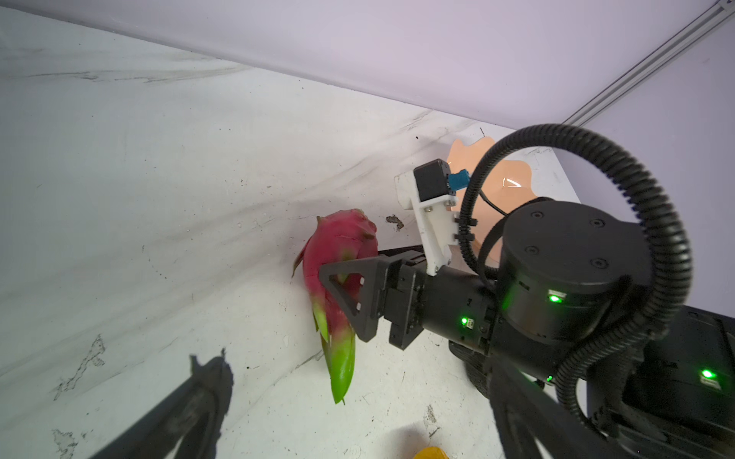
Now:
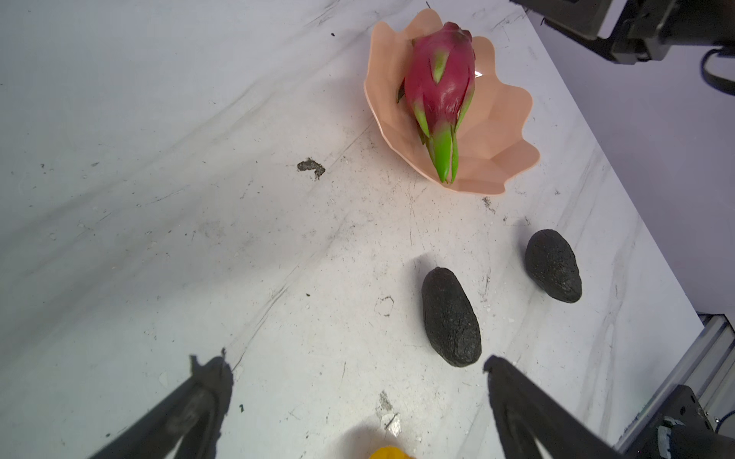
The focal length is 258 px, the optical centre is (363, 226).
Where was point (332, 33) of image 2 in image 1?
[416, 137]
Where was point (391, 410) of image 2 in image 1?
[435, 423]
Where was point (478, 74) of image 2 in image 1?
[518, 185]
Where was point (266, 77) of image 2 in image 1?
[373, 155]
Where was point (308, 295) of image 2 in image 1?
hidden
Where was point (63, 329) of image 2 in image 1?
[234, 286]
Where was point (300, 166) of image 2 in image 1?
[387, 219]
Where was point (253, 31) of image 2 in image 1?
[368, 125]
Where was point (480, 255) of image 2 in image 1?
hidden
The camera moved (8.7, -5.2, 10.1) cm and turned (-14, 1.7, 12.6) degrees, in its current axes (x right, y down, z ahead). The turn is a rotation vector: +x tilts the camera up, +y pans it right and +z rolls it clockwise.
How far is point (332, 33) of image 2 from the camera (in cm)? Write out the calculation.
Match in image 1: (416, 137)
Lens distortion: small, but non-square pixels can throw off triangulation
Estimated depth ~ 37.5 cm
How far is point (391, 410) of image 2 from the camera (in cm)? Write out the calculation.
Match in image 1: (435, 423)
Lens distortion: small, but non-square pixels can throw off triangulation
Estimated depth ~ 25.3 cm
